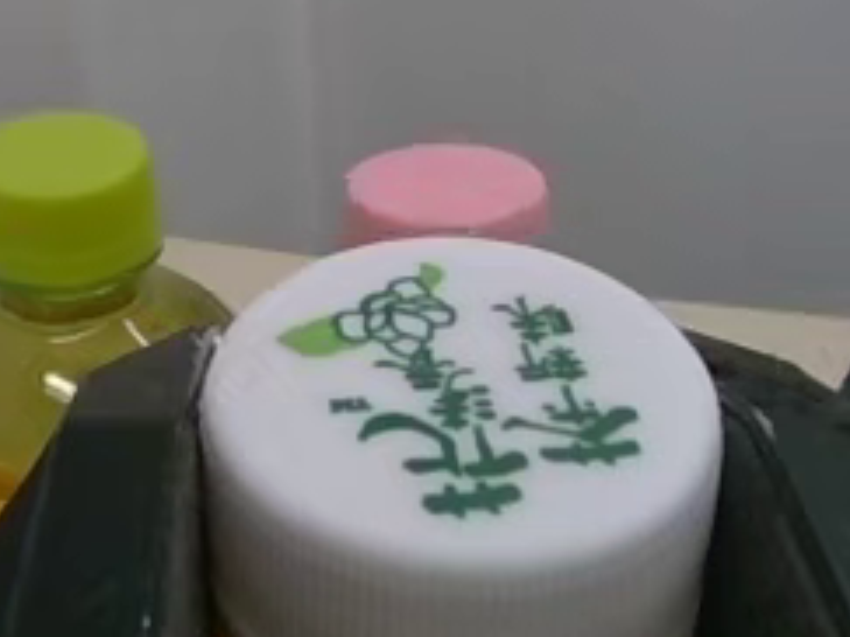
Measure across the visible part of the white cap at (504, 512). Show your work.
Real size ≈ 2.8 cm
Opposite edges: (208, 512), (711, 512)
Size in the image = 711 - 208 = 503 px
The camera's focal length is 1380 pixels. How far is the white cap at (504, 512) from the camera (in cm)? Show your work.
Distance = focal length * real size / size in the image = 1380 * 2.8 / 503 = 7.7 cm
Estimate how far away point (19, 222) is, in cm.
20.1
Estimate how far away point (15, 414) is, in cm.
21.2
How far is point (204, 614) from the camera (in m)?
0.082
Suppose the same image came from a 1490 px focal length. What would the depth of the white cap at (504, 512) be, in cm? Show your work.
Distance = focal length * real size / size in the image = 1490 * 2.8 / 503 = 8.3 cm
